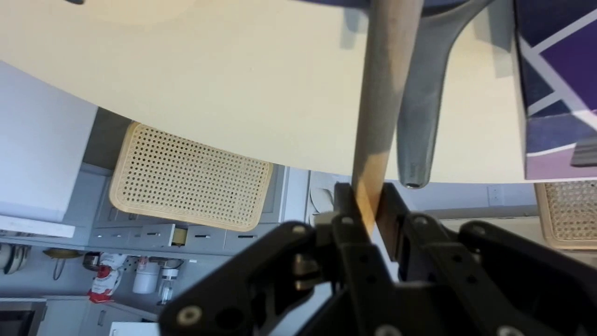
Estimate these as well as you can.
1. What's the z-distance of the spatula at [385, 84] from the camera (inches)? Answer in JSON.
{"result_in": 5.0}
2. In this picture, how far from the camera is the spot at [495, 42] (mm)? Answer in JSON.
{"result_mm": 304}
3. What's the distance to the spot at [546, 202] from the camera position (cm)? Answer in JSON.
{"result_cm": 87.9}
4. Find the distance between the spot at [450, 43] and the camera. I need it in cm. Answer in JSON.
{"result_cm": 14.7}
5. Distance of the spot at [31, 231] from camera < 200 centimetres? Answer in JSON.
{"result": true}
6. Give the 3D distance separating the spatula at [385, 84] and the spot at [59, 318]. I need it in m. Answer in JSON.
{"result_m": 4.364}
